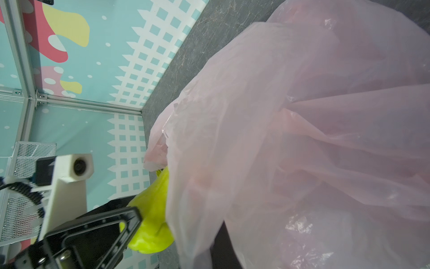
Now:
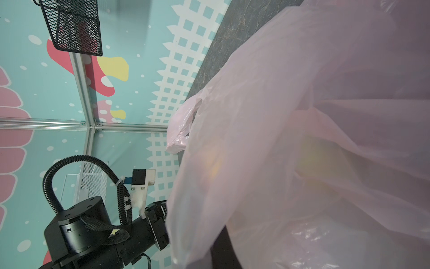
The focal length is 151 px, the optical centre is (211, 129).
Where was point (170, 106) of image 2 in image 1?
[140, 86]
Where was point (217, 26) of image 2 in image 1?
[203, 5]
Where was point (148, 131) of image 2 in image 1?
[111, 111]
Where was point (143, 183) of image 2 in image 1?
moved
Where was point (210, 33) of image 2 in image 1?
[194, 11]
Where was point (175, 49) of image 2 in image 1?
[152, 20]
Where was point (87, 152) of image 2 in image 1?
[23, 130]
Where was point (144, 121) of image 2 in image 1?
[106, 100]
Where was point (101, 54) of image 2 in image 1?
[51, 2]
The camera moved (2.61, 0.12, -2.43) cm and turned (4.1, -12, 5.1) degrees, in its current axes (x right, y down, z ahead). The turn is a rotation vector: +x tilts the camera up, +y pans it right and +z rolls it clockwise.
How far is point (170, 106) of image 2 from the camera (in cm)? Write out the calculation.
Same point in image 1: (140, 86)
Lens distortion: small
With the camera's turn undone = (140, 86) rotated by (-4.1, 12, -5.1) degrees = (174, 105)
Disparity in x = 174 - 170 = 4 px, too small to triangulate
Depth by eye ≈ 83.5 cm
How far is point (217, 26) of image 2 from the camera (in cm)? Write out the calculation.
Same point in image 1: (203, 5)
Lens distortion: small, but non-square pixels can throw off triangulation
Depth by eye ≈ 53.8 cm
